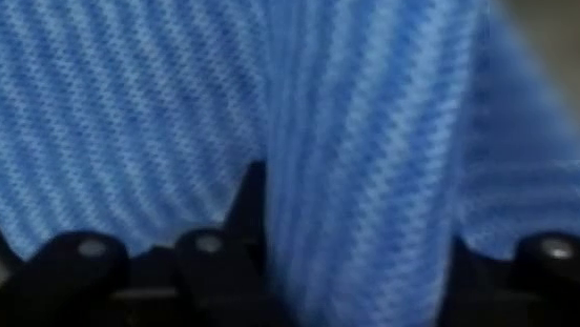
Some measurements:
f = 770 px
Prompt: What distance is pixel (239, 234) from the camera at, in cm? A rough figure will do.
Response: It's roughly 14 cm from the lens.

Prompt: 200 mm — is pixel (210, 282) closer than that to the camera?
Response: Yes

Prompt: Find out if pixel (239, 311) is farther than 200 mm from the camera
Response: No

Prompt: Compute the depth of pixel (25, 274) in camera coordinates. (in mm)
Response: 113 mm or so.

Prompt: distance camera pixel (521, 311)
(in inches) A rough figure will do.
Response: Close to 4 in.

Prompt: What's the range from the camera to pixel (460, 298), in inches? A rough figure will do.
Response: Close to 4 in.

